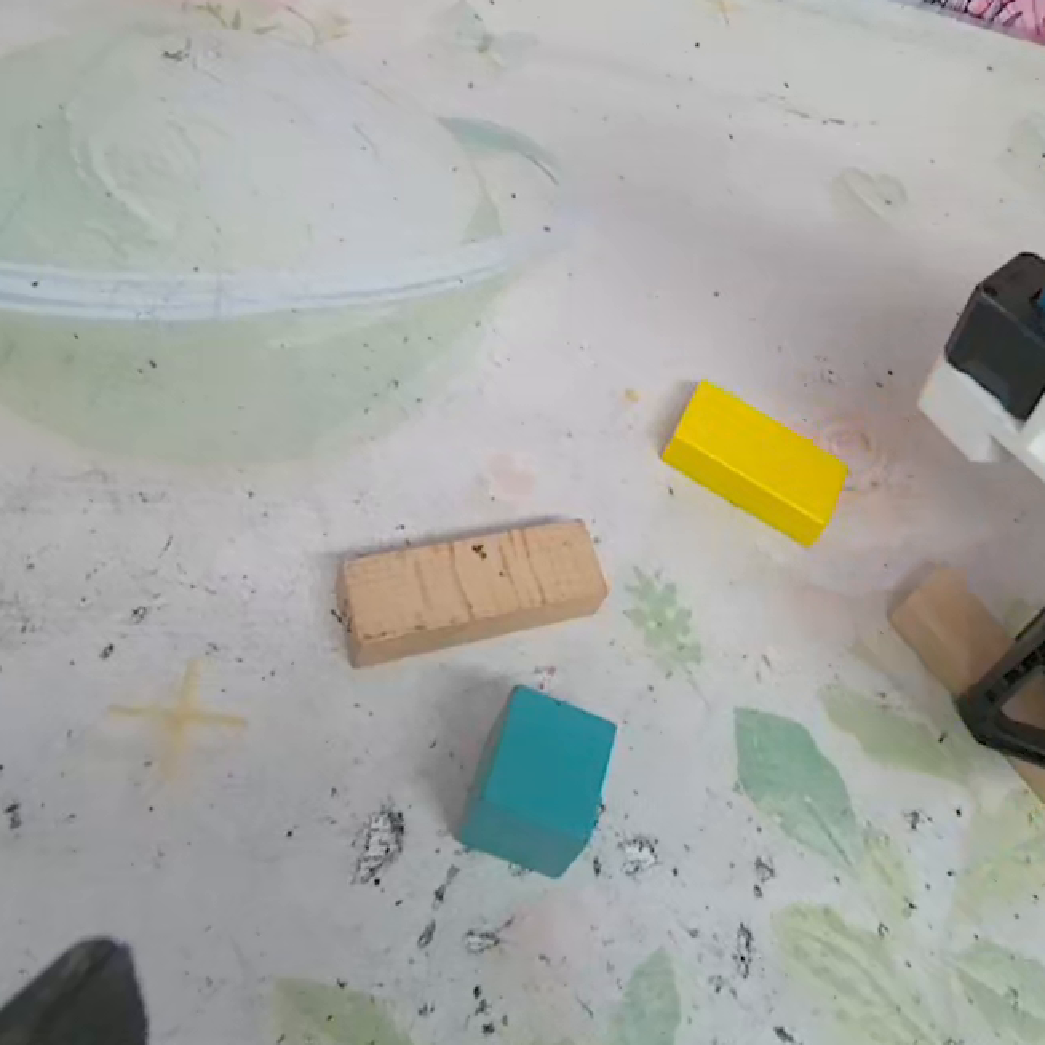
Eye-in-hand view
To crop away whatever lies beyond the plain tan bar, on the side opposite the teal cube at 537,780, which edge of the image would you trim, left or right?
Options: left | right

right

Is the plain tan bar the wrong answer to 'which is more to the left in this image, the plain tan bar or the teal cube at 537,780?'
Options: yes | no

yes

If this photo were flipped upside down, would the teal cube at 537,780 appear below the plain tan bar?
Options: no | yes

no

